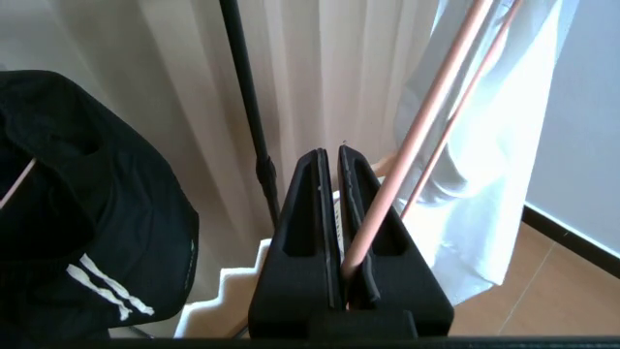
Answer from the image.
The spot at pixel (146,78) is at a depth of 56.4cm.
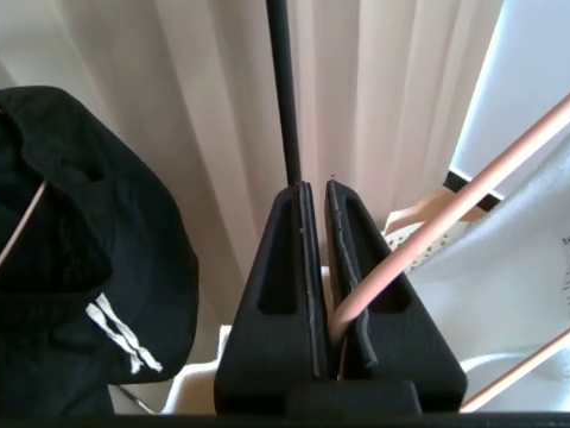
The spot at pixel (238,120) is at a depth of 77.6cm.
